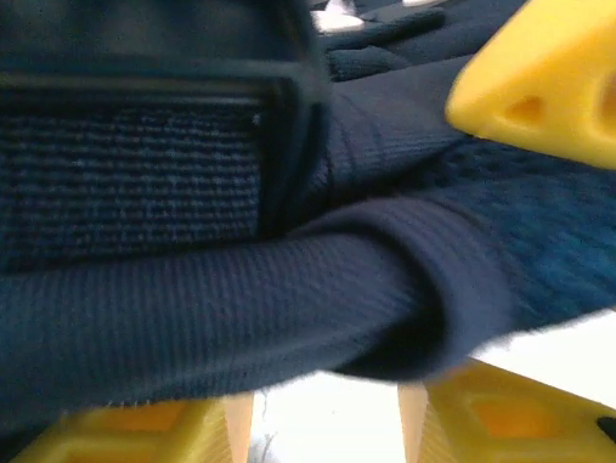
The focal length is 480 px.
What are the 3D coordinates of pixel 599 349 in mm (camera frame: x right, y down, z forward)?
(199, 80, 319)

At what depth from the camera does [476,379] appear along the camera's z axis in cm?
7.4

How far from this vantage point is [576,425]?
61 mm

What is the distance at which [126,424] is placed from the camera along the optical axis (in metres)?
0.066

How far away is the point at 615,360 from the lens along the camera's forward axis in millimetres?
319

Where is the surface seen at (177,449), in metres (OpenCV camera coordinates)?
(-0.015, 0.026, 0.058)

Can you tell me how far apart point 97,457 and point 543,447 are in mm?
55

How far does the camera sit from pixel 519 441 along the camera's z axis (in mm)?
58

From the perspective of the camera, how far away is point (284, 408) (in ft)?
0.779

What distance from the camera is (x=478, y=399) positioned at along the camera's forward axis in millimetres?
70

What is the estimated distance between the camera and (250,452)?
0.733 ft

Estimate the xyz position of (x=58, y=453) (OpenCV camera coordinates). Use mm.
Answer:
(-29, 26, 57)

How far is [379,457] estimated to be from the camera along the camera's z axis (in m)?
0.239

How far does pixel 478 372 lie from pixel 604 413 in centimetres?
1.8
